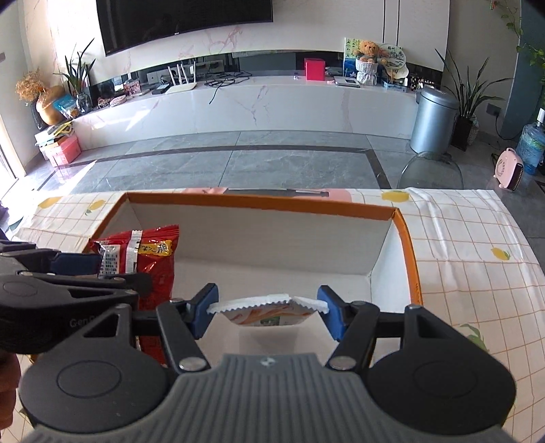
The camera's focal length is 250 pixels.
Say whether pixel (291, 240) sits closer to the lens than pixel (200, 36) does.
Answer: Yes.
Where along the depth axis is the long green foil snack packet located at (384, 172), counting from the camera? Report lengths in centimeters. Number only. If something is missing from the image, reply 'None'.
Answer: None
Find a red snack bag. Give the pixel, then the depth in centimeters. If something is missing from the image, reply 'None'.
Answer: (153, 259), 17.6 cm
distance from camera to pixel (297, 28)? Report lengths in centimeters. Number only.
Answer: 118.6
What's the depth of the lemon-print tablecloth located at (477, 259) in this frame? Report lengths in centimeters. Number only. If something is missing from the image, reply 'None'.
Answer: 29.3
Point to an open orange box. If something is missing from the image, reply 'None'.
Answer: (408, 248)
